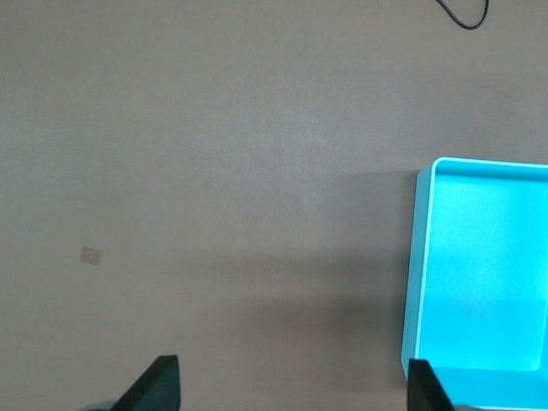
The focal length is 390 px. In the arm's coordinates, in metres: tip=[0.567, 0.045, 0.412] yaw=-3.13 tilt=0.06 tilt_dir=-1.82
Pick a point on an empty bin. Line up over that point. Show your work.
Empty bin: at (417, 265)
Spot straight below the gripper: (308, 250)
Error right in the image ≈ 0.148 m
Error up in the image ≈ -0.017 m
Image right, in the arm's axes = (cos(yaw), sin(yaw)) = (cos(-3.13), sin(-3.13)) = (-1.000, -0.012)
Image up, in the arm's axes = (-sin(yaw), cos(yaw)) = (0.012, -1.000)
Move = error right × image right + error up × image up = 0.148 × (-1.000, -0.012) + (-0.017) × (0.012, -1.000) = (-0.148, 0.015) m
Goal = tip + move = (0.567, 0.045) + (-0.148, 0.015) = (0.419, 0.060) m
Length of the move = √((-0.148)² + 0.015²) = 0.149 m
Lined up before the move (within 0.02 m)? 0.149 ≥ 0.02, so no
